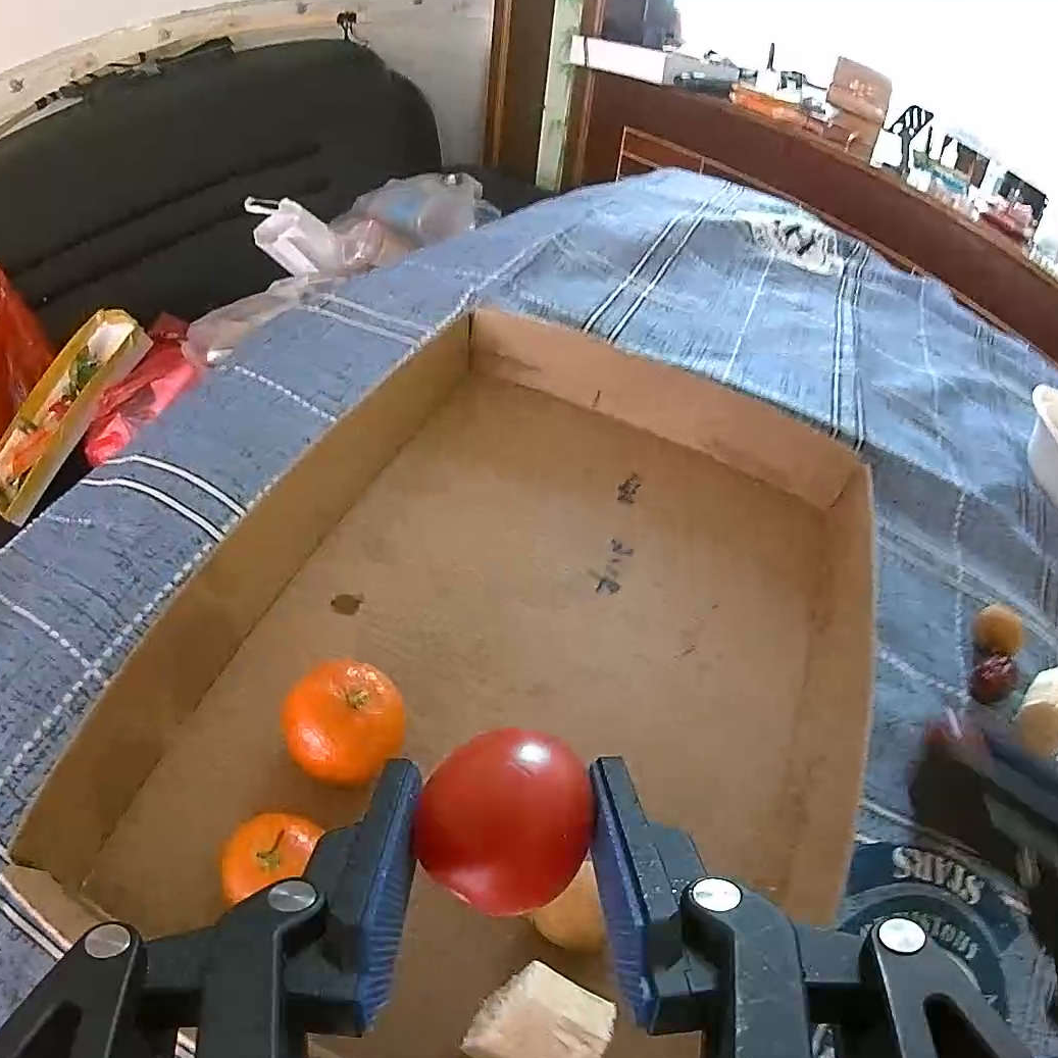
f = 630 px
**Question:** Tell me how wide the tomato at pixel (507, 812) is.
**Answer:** I'd say 3.1 centimeters.

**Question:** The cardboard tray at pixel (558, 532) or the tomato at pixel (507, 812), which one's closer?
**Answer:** The tomato is in front.

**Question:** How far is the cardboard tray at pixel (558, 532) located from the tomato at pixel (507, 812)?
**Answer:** That's roughly 16.3 centimeters.

